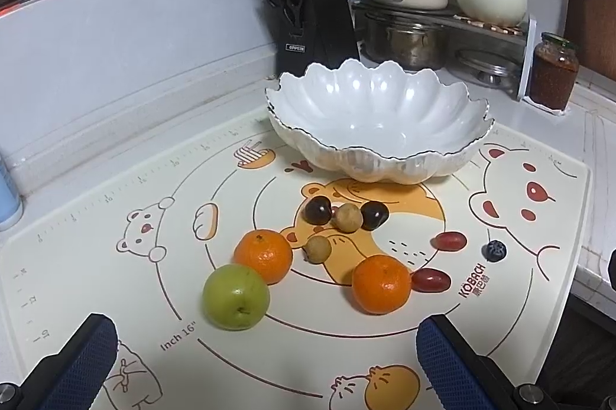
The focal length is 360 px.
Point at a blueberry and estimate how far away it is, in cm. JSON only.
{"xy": [496, 250], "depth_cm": 28.3}
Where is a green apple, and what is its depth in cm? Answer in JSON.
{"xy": [236, 297], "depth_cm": 24.4}
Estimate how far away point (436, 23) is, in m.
0.613
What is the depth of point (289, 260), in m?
0.289
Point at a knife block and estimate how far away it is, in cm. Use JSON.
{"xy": [318, 13], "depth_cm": 54.5}
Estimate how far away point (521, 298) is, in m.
0.253
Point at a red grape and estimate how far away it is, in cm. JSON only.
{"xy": [431, 279], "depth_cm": 26.7}
